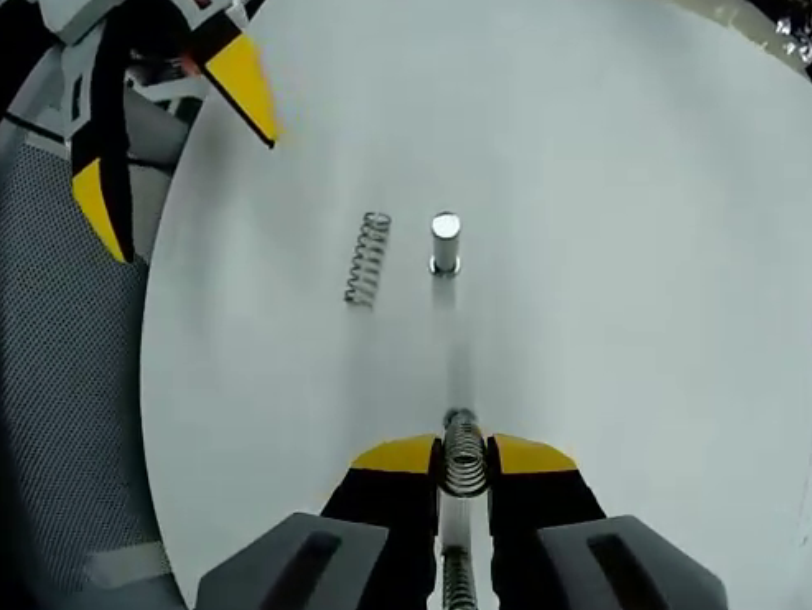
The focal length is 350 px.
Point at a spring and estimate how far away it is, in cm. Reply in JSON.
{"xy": [363, 282], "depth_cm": 18.7}
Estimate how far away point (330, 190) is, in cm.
20.1
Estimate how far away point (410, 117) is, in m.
0.216
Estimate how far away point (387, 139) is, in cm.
21.2
